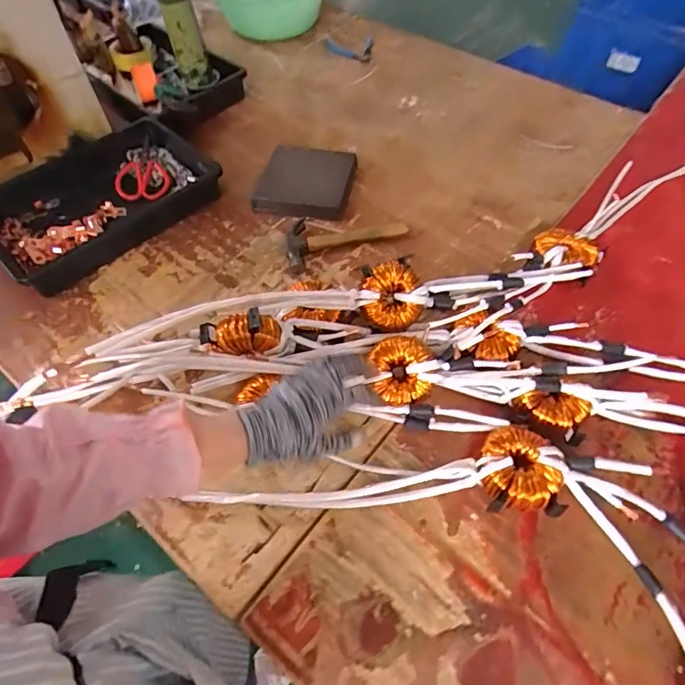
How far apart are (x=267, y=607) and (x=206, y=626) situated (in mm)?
144

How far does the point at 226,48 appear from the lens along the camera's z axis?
1.071 m

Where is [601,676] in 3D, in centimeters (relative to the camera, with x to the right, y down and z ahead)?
(25.9, 33.3, 45.4)

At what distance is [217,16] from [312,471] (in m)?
1.121

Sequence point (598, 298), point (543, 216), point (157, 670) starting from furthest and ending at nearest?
1. point (543, 216)
2. point (598, 298)
3. point (157, 670)

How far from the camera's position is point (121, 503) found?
375mm

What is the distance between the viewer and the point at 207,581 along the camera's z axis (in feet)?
1.633

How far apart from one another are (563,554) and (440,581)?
5.65 inches

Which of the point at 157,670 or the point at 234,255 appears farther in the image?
the point at 234,255

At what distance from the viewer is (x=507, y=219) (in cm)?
77.5

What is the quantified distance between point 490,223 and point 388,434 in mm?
423

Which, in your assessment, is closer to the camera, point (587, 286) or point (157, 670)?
point (157, 670)

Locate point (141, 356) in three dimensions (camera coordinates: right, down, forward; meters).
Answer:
(-0.264, 0.018, 0.599)

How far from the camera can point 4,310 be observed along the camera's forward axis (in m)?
0.711

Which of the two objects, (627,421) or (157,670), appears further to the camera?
(627,421)

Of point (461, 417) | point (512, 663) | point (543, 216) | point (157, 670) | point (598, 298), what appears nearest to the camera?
point (157, 670)

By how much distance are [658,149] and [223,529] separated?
39.63 inches

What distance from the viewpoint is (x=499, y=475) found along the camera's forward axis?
51.3cm

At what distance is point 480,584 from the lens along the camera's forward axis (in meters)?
0.495

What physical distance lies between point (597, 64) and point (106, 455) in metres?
1.691

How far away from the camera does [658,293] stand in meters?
0.715

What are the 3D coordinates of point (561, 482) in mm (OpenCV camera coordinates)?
(248, 159, 515)

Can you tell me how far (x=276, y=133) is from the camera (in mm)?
1004
